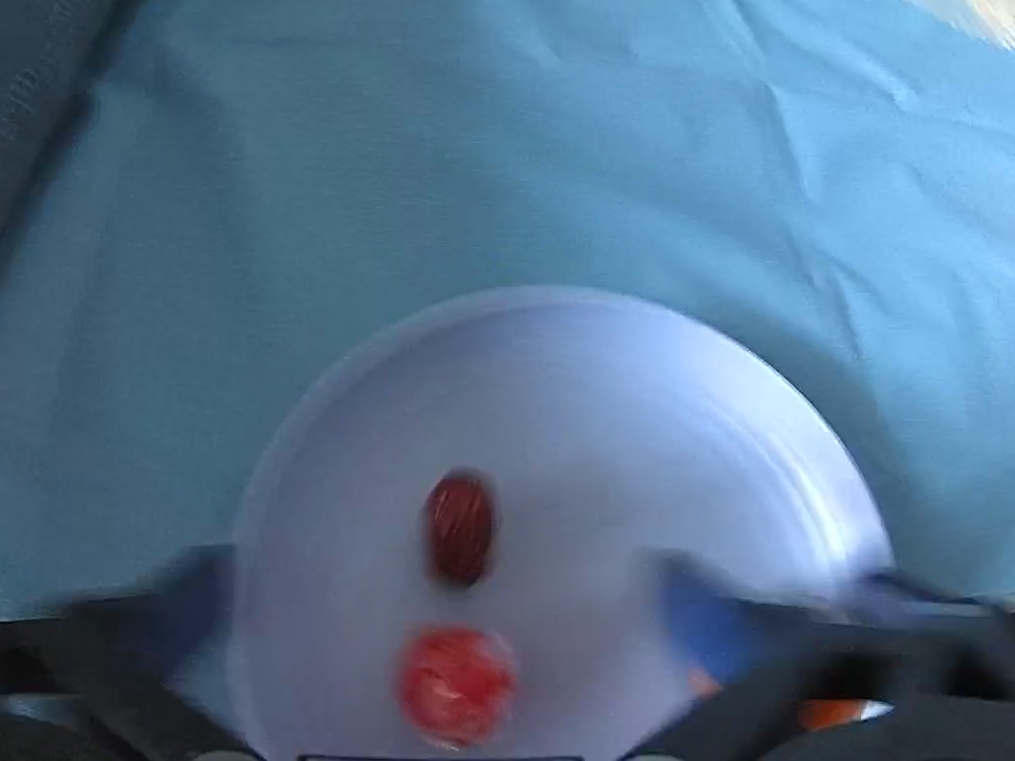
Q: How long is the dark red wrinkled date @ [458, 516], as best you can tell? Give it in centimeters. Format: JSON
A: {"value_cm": 3.2}
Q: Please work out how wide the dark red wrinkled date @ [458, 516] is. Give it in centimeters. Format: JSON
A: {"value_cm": 1.9}
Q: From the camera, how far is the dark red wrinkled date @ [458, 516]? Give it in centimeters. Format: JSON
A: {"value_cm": 19.7}
